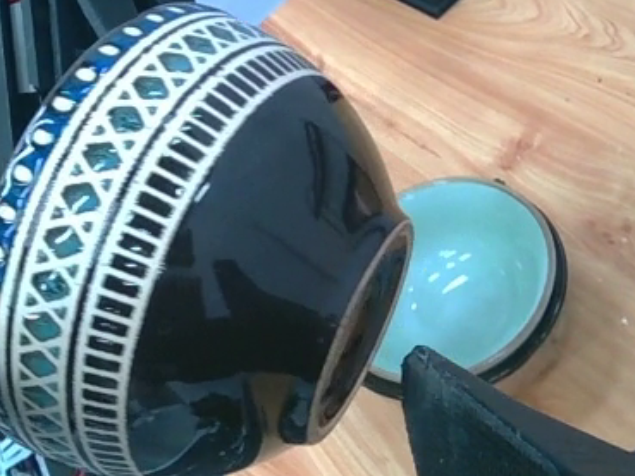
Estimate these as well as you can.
I'm curious how wide the blue-patterned bowl located at (197, 241) is. Give it in mm. Answer in a sentence.
Answer:
Measured across, the blue-patterned bowl located at (197, 241) comes to 83 mm.
Farther one, the blue-patterned bowl located at (197, 241) or the green bowl located at (480, 301)? Answer in a sentence.
Answer:
Of the blue-patterned bowl located at (197, 241) and the green bowl located at (480, 301), the one sitting further away is the green bowl.
